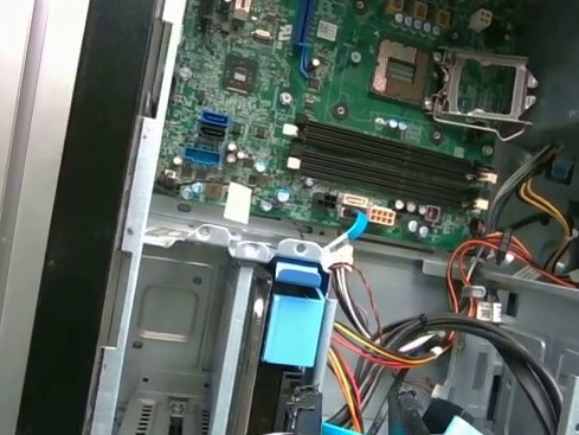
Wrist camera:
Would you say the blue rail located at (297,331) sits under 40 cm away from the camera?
yes
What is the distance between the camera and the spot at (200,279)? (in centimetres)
approximately 33.1 cm
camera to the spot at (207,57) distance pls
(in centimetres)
approximately 31.6 cm
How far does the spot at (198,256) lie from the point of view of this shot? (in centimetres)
approximately 32.9 cm
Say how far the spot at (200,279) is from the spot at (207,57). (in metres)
approximately 0.149 m
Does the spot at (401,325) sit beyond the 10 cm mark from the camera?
yes
